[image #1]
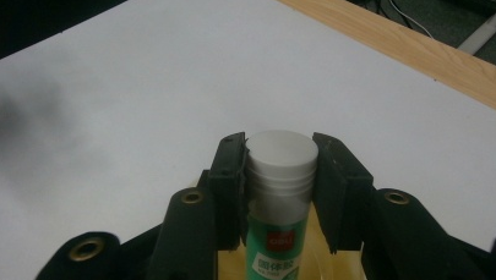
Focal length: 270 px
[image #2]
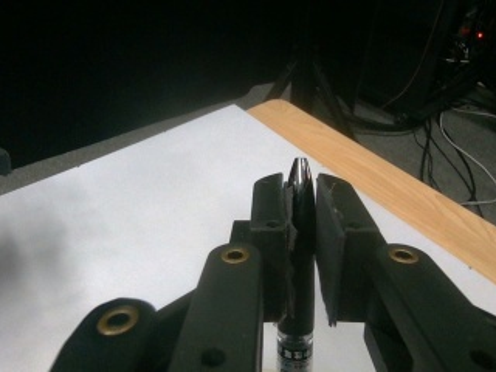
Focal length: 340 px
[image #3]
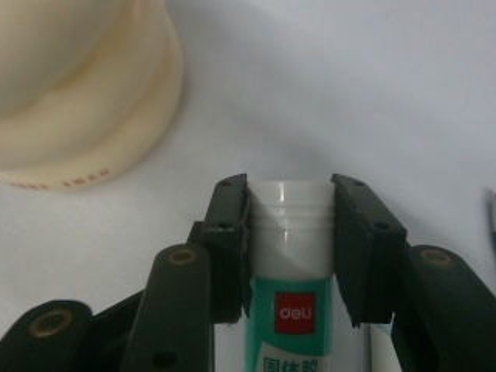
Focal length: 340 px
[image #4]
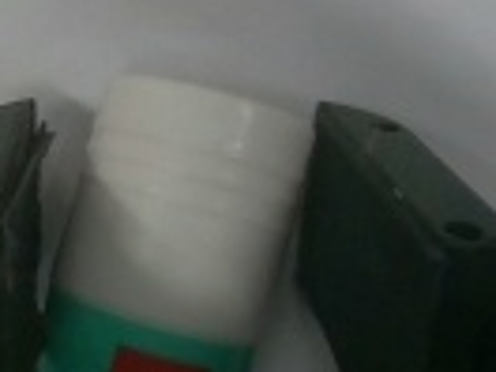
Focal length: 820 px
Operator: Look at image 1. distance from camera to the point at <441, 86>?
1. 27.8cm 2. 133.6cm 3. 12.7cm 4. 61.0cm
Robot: 1
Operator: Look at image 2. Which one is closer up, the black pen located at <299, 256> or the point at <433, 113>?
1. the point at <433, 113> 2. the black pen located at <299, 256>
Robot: 2
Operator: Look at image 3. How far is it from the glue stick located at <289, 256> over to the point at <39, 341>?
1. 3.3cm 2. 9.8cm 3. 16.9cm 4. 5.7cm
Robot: 4
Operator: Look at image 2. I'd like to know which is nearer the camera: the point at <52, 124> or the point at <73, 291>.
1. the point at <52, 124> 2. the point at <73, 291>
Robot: 2
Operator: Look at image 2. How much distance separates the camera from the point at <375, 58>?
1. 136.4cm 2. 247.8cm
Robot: 1
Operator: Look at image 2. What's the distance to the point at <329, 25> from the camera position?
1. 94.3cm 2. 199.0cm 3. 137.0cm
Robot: 3
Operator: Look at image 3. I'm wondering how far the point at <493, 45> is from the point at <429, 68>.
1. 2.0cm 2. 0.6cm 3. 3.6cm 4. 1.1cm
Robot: 3
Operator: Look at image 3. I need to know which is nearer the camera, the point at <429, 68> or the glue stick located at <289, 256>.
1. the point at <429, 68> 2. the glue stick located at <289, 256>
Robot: 2
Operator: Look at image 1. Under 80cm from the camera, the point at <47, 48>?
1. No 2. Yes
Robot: 2
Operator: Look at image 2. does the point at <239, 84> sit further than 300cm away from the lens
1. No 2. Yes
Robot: 1
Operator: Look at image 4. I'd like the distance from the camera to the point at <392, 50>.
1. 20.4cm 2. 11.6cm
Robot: 2
